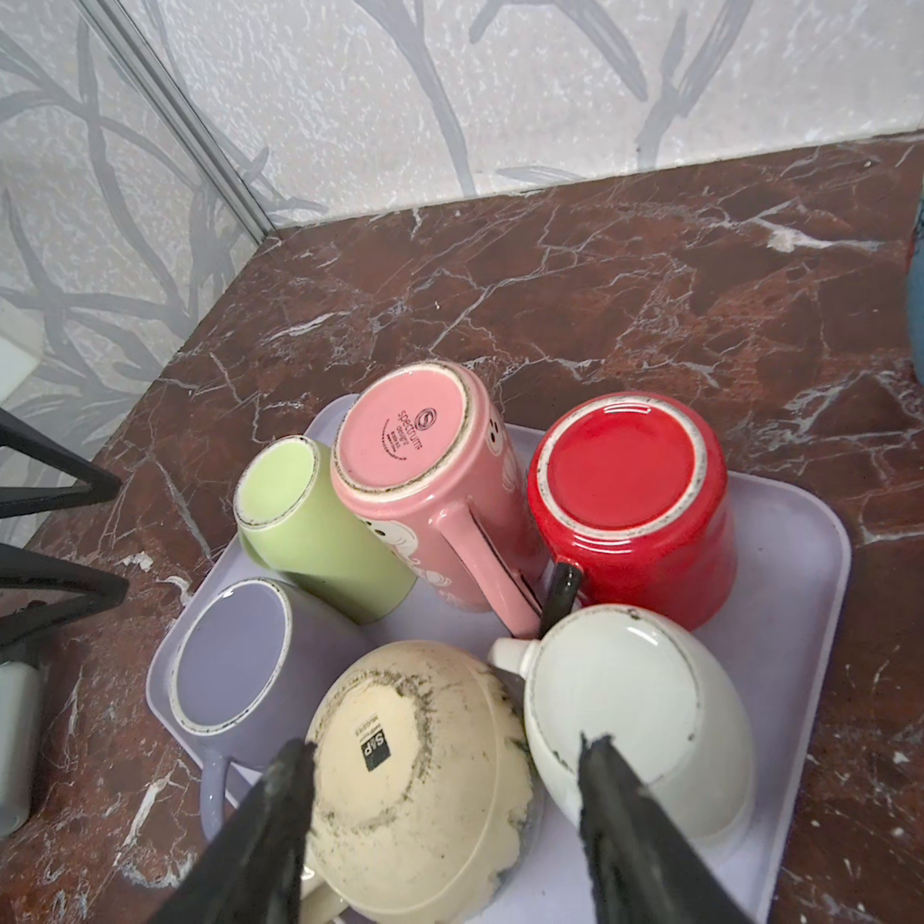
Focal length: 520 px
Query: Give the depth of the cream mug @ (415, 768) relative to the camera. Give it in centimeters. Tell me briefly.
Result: Looks like 18.7 cm.
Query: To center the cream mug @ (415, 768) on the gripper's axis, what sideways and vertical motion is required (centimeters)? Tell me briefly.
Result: Move the gripper 0.7 cm left and 8.8 cm down.
